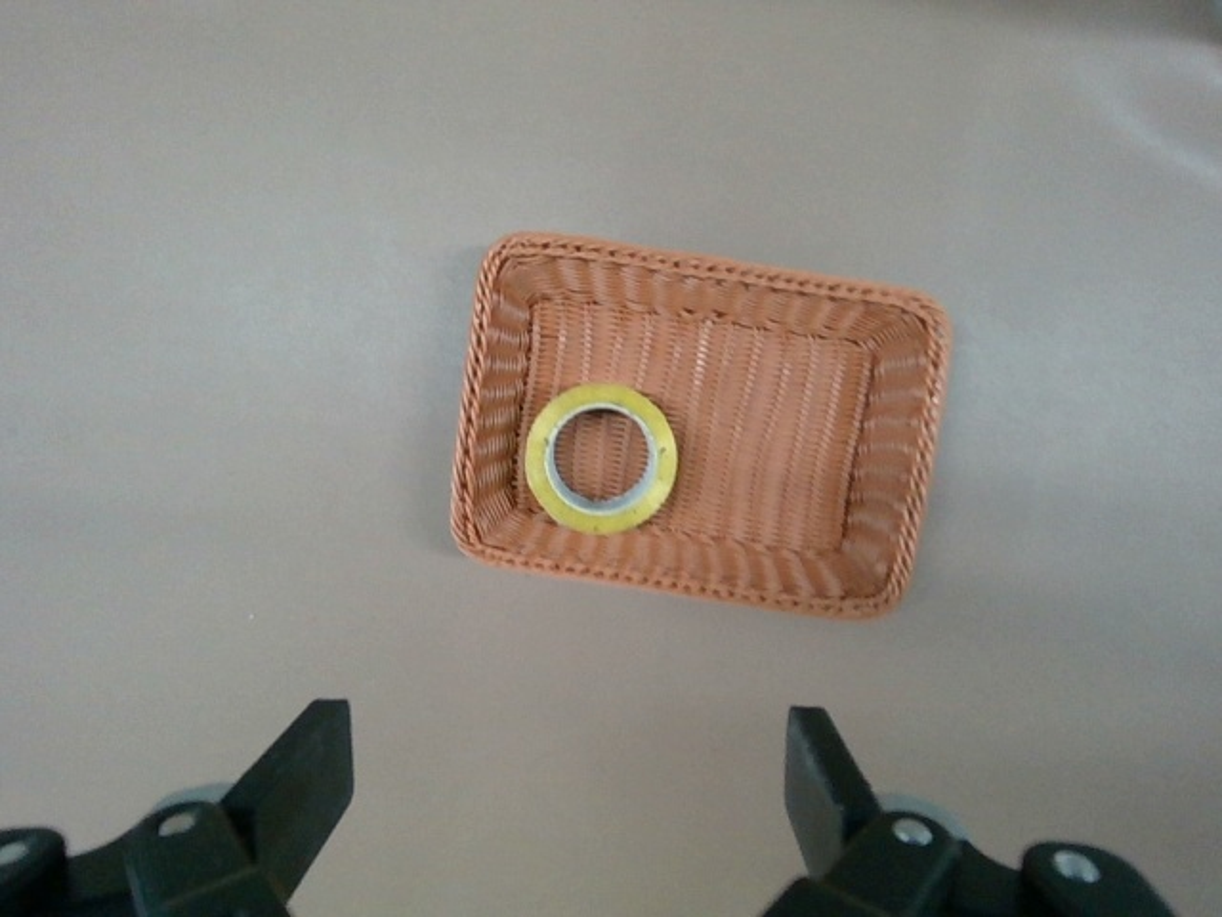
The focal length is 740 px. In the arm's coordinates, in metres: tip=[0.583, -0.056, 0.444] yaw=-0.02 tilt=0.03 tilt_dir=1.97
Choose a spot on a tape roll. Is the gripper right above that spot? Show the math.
Tape roll: pixel (600, 516)
Going straight down, the gripper lands at: (610, 515)
Gap right in the image ≈ -0.008 m
Gap up in the image ≈ -0.001 m
Image right, in the arm's axes = (cos(yaw), sin(yaw)) = (cos(-0.02), sin(-0.02)) = (1.000, -0.020)
Image up, in the arm's axes = (-sin(yaw), cos(yaw)) = (0.020, 1.000)
Move = gap right × image right + gap up × image up = -0.008 × (1.000, -0.020) + (-0.001) × (0.020, 1.000) = (-0.008, -0.001) m
New position = tip + move = (0.583, -0.056) + (-0.008, -0.001) = (0.575, -0.057) m
Distance to move = √((-0.008)² + (-0.001)²) = 0.008 m
Lined up (within 0.02 m)? 0.008 < 0.02, so yes
